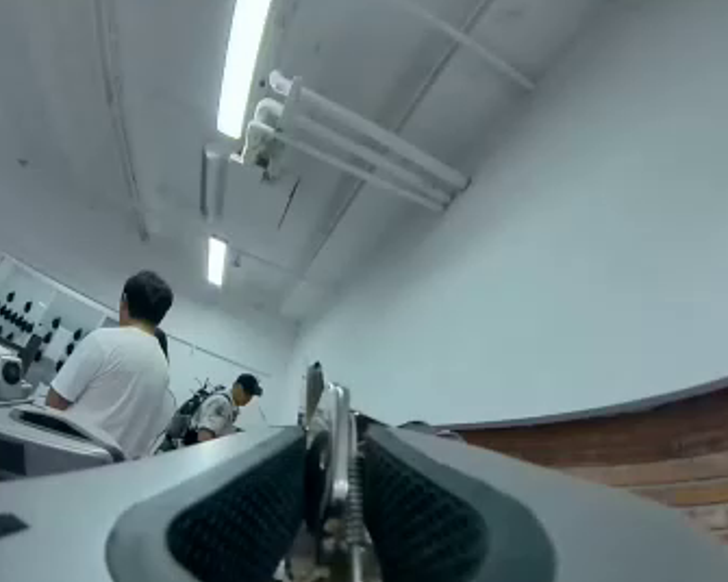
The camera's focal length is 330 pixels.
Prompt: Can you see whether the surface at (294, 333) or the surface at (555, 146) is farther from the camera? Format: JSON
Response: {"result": "surface at (294, 333)"}

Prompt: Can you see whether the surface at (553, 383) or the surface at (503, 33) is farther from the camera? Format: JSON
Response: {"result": "surface at (503, 33)"}

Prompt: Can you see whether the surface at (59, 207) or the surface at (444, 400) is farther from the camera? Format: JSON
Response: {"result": "surface at (59, 207)"}

